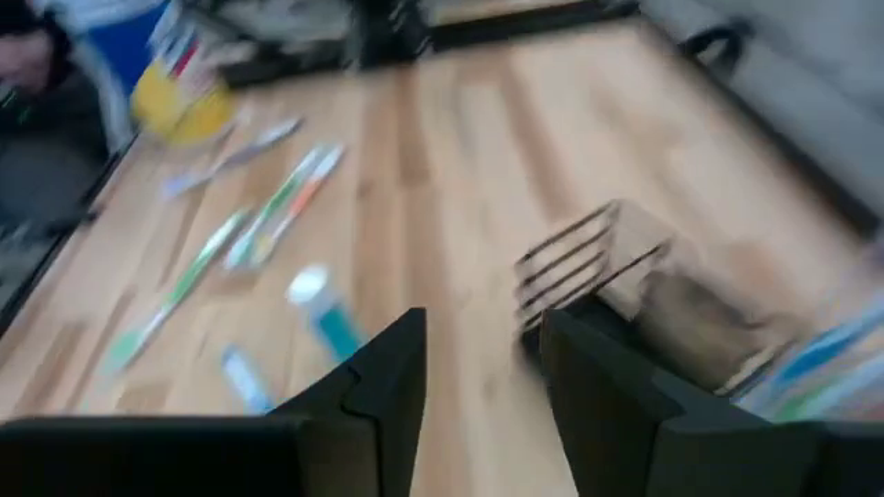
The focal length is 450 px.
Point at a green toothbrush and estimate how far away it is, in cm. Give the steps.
Position in the image: (127, 345)
Opposite edges: (103, 372), (245, 219)
Span in the image = √((245 − 103)² + (372 − 219)²) = 209 px
True span ≈ 18.0 cm
Distance = focal length × true span / span in the image = 450 × 18.0 / 209 = 38.8 cm
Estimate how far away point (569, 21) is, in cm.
65.3
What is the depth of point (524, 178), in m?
0.450
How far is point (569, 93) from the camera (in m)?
0.545
